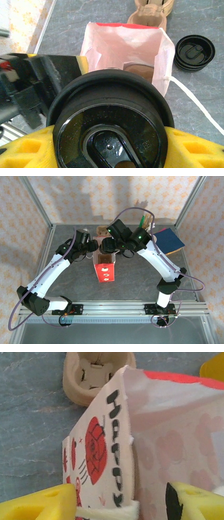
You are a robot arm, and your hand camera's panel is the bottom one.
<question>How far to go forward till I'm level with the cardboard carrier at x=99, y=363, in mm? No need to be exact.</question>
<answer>285</answer>
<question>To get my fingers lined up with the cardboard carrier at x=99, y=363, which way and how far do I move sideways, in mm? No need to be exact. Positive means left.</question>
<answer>37</answer>
